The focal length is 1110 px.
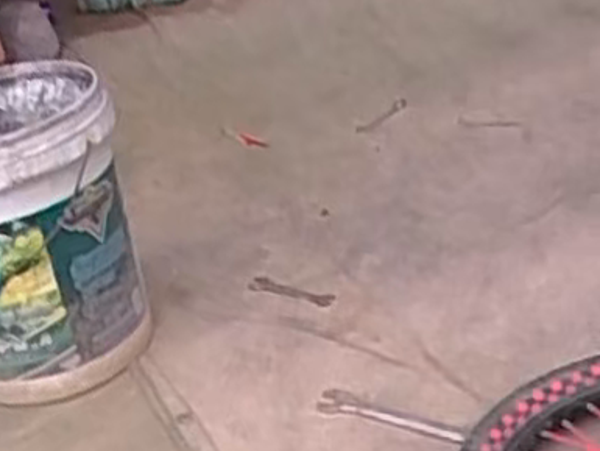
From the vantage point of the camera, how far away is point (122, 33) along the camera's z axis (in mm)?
2445

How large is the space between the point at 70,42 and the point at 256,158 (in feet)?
2.37

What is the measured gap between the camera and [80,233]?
1378mm

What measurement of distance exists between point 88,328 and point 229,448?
0.27 m

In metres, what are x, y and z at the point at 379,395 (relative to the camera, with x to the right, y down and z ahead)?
(0.097, 0.207, 1.349)

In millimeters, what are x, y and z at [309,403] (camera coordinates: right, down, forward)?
(11, 217, 1351)

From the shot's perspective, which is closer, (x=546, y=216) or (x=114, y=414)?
(x=114, y=414)

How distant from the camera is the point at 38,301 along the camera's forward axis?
55.01 inches

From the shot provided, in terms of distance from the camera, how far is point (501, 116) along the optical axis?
6.444 feet

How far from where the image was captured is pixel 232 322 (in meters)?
1.57

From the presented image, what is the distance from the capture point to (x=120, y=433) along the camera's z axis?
136.4cm

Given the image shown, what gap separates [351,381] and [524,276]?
28.5cm

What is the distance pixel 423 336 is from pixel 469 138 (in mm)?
592

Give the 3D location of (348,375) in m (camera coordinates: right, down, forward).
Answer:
(0.061, 0.188, 1.396)

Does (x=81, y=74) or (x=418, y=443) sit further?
(x=81, y=74)

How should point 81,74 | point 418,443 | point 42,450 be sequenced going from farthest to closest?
point 81,74, point 42,450, point 418,443

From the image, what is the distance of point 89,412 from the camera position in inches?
56.05

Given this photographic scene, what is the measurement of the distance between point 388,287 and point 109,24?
1199 millimetres

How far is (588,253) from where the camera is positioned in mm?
1504

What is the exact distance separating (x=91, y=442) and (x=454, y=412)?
443mm

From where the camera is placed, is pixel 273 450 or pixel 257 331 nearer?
pixel 273 450

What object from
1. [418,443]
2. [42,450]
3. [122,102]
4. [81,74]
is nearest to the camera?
[418,443]

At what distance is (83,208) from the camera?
1368mm
